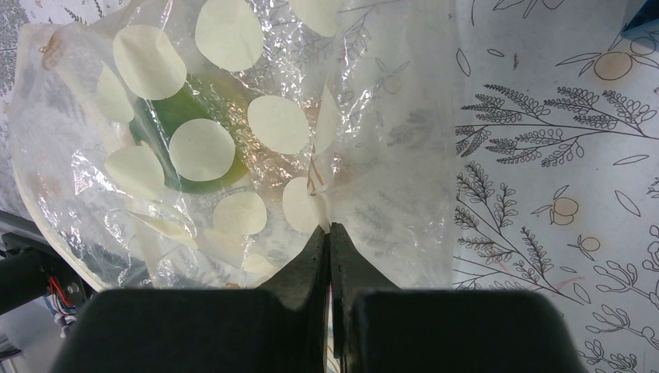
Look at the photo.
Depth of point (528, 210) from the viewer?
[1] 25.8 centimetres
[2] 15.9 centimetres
2
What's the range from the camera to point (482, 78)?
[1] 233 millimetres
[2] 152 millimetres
2
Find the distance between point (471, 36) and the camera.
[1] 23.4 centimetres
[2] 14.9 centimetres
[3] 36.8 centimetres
2
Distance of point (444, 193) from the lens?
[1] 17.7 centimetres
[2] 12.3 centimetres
1
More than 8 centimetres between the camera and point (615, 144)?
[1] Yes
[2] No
1
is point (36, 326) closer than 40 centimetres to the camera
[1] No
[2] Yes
1
